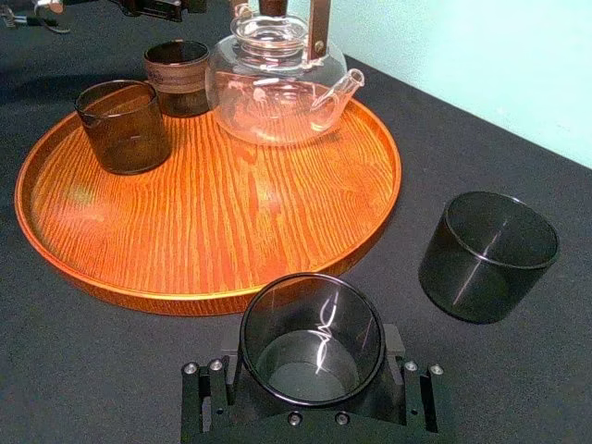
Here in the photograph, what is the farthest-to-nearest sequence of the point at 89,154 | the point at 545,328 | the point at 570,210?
1. the point at 89,154
2. the point at 570,210
3. the point at 545,328

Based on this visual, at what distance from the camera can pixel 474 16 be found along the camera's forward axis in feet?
1.246

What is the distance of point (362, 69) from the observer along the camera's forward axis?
0.499m

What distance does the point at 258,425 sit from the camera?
12.0 centimetres

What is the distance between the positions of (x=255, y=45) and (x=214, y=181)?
12.3 cm

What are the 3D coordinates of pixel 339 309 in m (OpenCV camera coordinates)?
(0.021, 0.043, 0.190)

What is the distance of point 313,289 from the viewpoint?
19.0cm

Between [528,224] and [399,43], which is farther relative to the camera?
[399,43]

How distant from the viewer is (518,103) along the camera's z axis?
1.257 feet

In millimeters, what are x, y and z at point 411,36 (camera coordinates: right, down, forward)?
(140, -237, 448)

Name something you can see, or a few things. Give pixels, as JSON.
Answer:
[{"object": "glass", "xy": [312, 336]}]

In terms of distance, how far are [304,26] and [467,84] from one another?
0.218 metres

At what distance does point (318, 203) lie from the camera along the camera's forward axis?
0.997ft

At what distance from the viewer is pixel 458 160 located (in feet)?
1.144

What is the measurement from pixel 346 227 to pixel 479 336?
11.8 centimetres

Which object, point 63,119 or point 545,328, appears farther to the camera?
point 63,119

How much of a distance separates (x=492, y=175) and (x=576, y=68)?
12.5 cm

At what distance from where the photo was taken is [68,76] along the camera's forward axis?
47.3 centimetres
